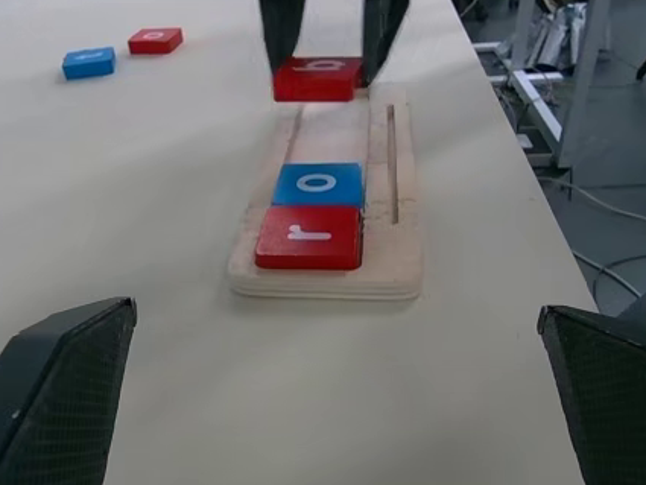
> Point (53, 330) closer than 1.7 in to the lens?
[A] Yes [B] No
B
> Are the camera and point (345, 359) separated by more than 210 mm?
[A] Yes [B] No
B
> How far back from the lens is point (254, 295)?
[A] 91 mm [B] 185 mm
B
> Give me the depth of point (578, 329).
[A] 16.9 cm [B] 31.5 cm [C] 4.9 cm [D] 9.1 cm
D
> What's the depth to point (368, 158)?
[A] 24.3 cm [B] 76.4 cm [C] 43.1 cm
A
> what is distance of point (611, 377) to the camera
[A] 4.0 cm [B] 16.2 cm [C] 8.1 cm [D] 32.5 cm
C
